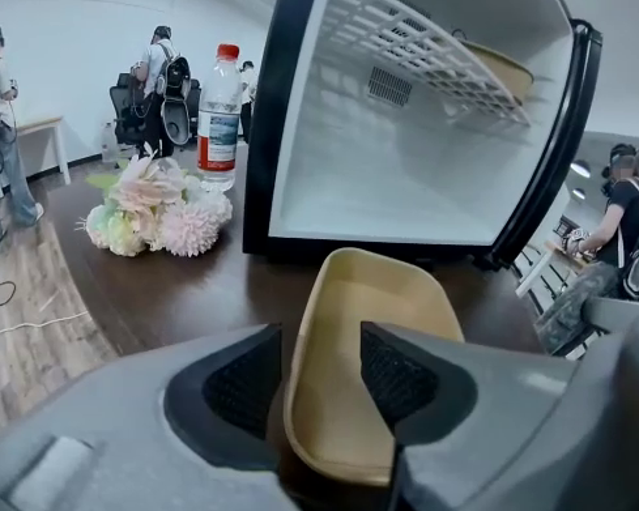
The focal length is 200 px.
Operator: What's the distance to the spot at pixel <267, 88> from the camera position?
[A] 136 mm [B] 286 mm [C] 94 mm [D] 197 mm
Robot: [C]
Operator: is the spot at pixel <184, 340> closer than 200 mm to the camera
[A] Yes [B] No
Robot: [A]
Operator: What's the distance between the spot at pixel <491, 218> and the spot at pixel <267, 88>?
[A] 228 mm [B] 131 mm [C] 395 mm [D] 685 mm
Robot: [C]
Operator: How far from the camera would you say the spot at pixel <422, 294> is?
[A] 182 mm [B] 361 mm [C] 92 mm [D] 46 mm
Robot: [A]
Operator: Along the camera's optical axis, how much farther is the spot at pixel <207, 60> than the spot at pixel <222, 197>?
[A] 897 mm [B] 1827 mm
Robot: [B]
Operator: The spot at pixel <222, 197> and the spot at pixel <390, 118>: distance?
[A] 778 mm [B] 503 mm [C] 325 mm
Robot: [C]
